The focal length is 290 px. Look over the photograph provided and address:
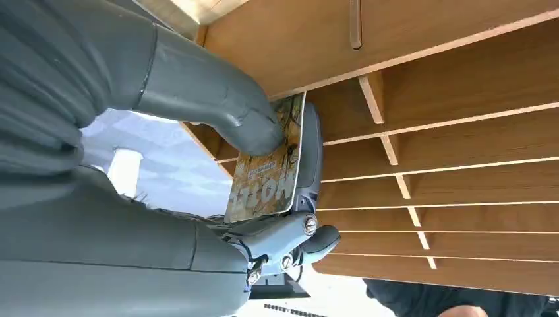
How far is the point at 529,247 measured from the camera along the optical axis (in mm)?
168

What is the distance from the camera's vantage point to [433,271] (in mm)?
214

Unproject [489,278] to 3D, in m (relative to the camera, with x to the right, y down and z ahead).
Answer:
(0.143, 0.080, 0.193)

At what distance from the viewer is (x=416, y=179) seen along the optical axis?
156 mm

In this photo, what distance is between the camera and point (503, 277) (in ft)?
0.619

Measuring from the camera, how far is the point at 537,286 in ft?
0.584

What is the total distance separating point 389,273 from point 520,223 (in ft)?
0.346

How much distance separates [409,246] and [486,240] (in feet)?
0.159

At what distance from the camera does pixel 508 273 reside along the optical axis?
18.8cm

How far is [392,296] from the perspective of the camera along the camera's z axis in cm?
73.7

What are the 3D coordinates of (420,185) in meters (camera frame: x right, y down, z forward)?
(0.076, 0.013, 0.154)

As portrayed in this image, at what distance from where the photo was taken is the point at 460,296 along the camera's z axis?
2.395 feet

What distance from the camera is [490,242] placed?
180 mm

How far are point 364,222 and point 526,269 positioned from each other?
104 mm

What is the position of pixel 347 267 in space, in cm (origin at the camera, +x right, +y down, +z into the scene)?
(6.1, 9.6, 25.5)

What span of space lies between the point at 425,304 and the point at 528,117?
2.513 feet
